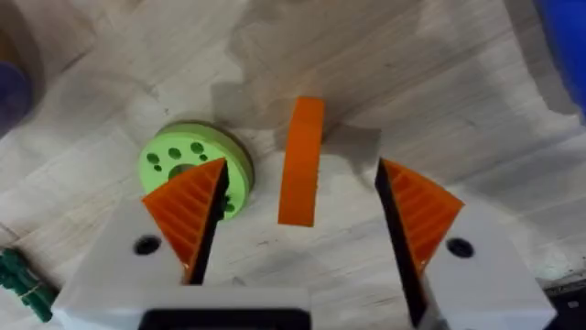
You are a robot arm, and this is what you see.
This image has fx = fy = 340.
**Question:** Determine whether the surface at x=255, y=23 or the surface at x=332, y=242 is closer to the camera.
**Answer:** surface at x=255, y=23

**Question:** Determine whether the surface at x=460, y=196 or the surface at x=406, y=198 is closer to the camera.
**Answer:** surface at x=406, y=198

**Question:** Determine whether the surface at x=112, y=296 or the surface at x=108, y=164 is closer to the camera.
**Answer:** surface at x=112, y=296

**Question:** Depth reading at the surface at x=230, y=243? Report lengths in inches.
**Answer:** 12.8

**Question:** Can you estimate how far the surface at x=332, y=242 is from the surface at x=460, y=196? Report lengths in inches.
**Answer:** 4.6

